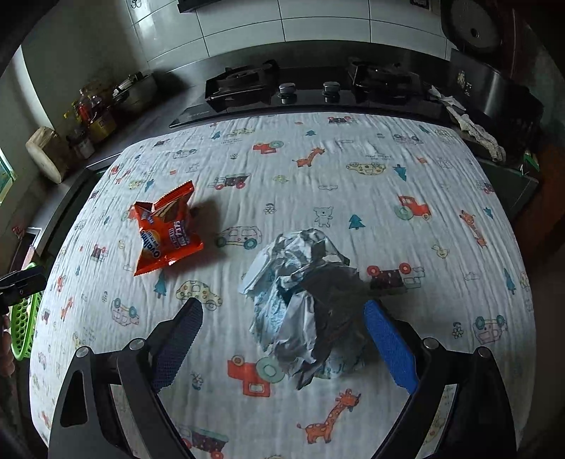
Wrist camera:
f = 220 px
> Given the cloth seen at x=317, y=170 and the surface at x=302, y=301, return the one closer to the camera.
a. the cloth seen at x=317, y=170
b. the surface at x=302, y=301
b
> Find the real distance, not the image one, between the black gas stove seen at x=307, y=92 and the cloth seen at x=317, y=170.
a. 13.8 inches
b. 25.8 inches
a
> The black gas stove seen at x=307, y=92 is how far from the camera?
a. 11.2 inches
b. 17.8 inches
b
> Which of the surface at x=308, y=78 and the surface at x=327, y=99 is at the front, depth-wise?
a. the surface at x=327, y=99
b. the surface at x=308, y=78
a
